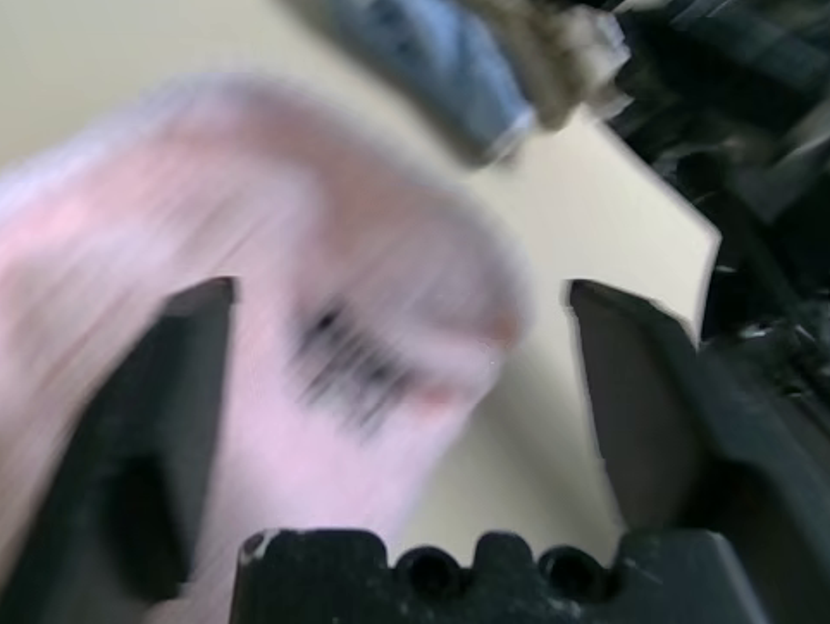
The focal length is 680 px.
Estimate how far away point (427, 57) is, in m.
0.412
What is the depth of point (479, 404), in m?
0.288
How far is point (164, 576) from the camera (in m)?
0.089
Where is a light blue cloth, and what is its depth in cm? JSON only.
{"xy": [388, 2], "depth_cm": 39.8}
